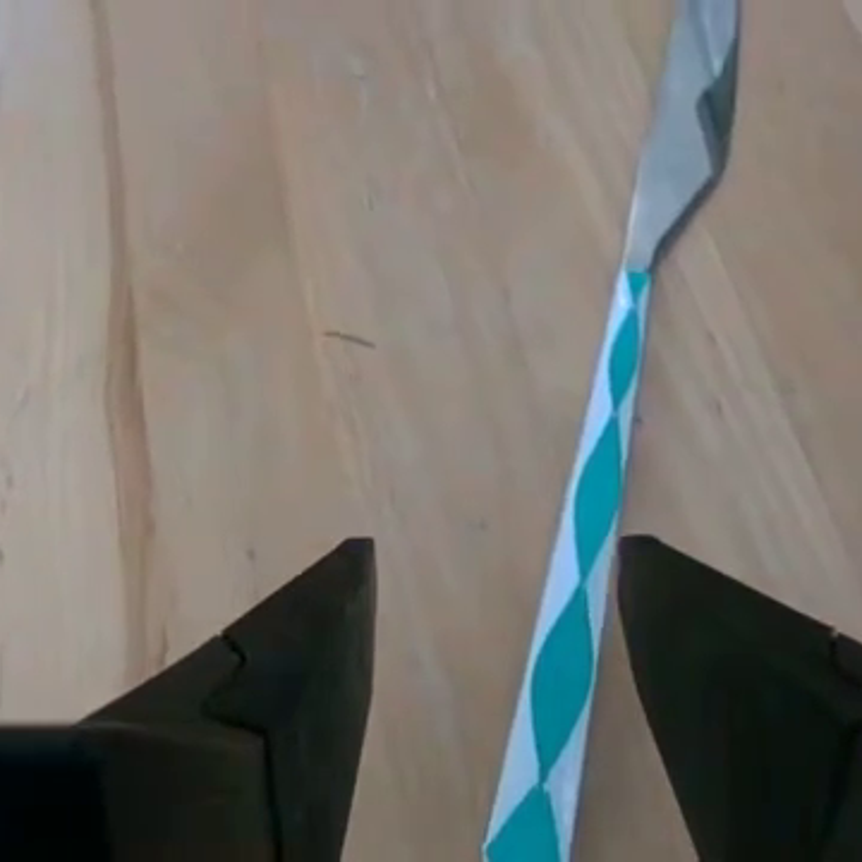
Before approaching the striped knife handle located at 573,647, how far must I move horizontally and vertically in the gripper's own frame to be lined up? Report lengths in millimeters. right by 17 mm, then down by 30 mm
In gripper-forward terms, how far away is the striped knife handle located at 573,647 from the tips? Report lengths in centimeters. 2 cm
